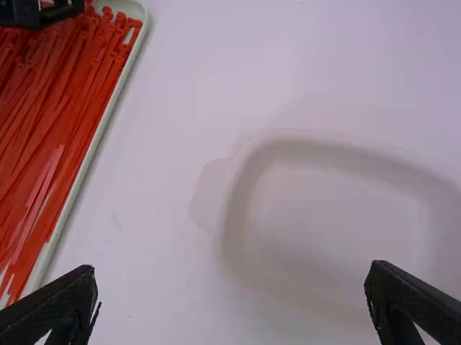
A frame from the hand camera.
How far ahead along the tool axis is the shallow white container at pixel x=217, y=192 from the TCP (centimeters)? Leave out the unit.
13.0
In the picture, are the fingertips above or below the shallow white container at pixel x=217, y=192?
below
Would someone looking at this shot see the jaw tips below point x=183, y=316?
no
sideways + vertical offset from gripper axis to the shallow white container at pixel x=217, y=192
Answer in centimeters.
1.3 left; 4.0 down
